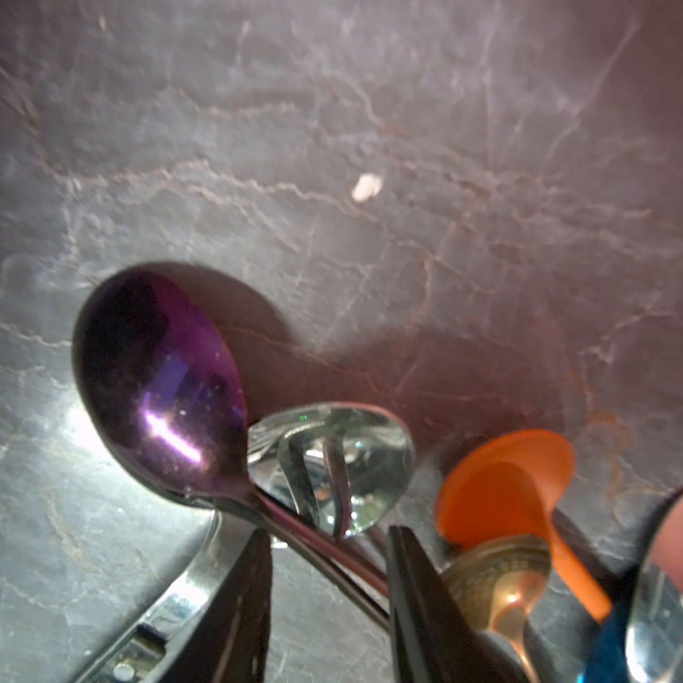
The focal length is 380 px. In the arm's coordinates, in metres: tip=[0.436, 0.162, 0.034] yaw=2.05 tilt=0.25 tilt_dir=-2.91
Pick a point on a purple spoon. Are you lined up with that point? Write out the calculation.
Purple spoon: at (162, 385)
Going straight down, the gripper lands at: (328, 517)
Gap right in the picture ≈ -0.041 m
Gap up in the picture ≈ 0.039 m
Picture right, in the arm's axes = (cos(yaw), sin(yaw)) = (cos(2.05), sin(2.05)) = (-0.461, 0.887)
Picture up, in the arm's axes = (-sin(yaw), cos(yaw)) = (-0.887, -0.461)
Move = gap right × picture right + gap up × picture up = -0.041 × (-0.461, 0.887) + 0.039 × (-0.887, -0.461) = (-0.016, -0.054) m
New position = tip + move = (0.436, 0.162) + (-0.016, -0.054) = (0.420, 0.108) m
Length of the move = √((-0.016)² + (-0.054)²) = 0.056 m
Lined up (within 0.02 m)? 0.056 ≥ 0.02, so no
